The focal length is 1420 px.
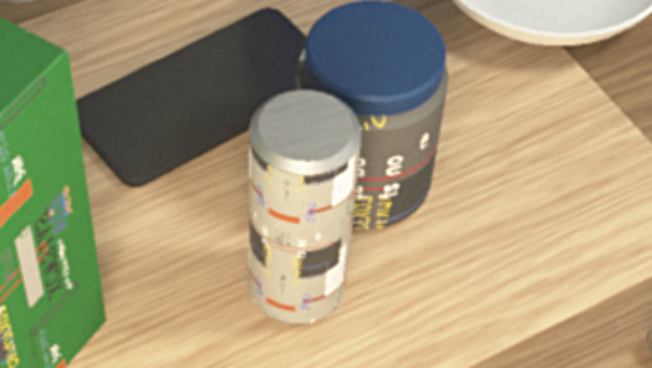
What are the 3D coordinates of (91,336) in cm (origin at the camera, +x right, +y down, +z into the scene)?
(-12.4, 8.1, 74.9)

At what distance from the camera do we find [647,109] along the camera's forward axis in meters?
0.88

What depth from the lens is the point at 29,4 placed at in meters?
0.91

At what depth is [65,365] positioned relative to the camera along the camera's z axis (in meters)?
0.74

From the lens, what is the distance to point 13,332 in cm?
66.8

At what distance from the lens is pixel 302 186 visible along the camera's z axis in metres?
0.67

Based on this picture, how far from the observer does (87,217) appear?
68.4cm

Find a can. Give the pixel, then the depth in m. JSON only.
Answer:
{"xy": [300, 204], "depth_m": 0.678}

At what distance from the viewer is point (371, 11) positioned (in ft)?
2.49

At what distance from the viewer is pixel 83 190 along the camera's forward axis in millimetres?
668

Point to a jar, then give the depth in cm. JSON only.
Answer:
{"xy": [385, 98], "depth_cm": 72.2}

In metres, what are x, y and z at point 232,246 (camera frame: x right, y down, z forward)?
(-0.053, 0.035, 0.794)
